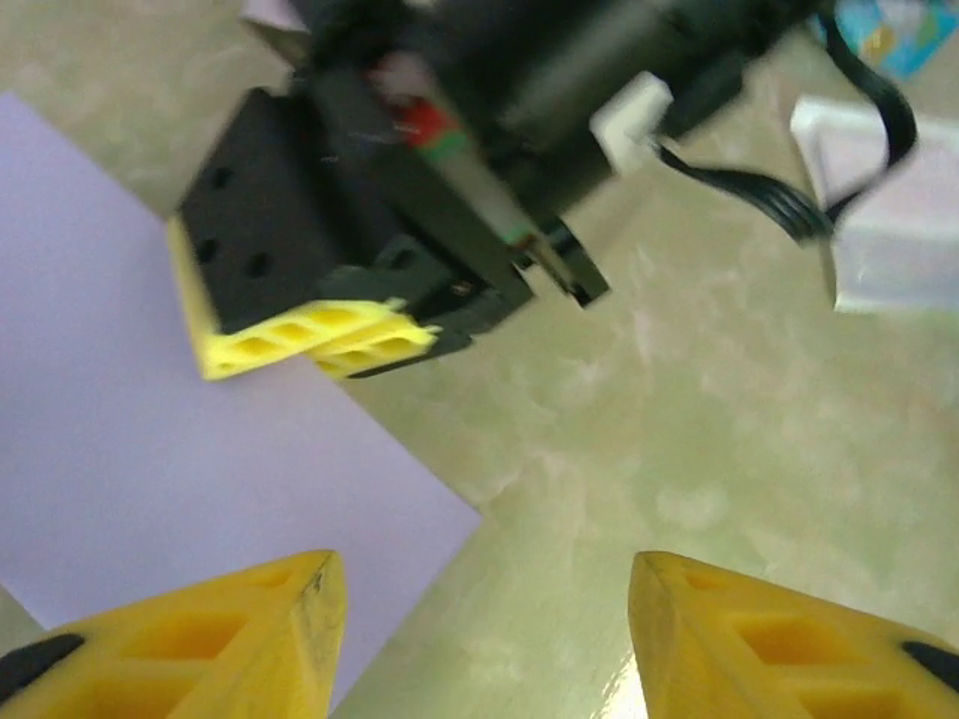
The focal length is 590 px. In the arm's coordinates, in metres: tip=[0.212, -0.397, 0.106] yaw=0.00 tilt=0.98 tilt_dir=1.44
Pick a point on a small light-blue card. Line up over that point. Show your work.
Small light-blue card: at (899, 30)
Spot straight below the gripper: (428, 590)
Gap right in the picture ≈ 0.230 m
Gap up in the picture ≈ 0.281 m
Picture right, in the arm's axes = (cos(yaw), sin(yaw)) = (cos(0.00), sin(0.00)) = (1.000, 0.000)
Picture up, in the arm's axes = (-sin(yaw), cos(yaw)) = (0.000, 1.000)
Move = gap right · picture right + gap up · picture up = 0.230 · (1.000, 0.000) + 0.281 · (0.000, 1.000) = (0.230, 0.281) m
New position = tip + move = (0.212, -0.397) + (0.230, 0.281) = (0.442, -0.116) m
Distance to move = √(0.230² + 0.281²) = 0.363 m
Already lined up (within 0.02 m)? 0.363 ≥ 0.02, so no
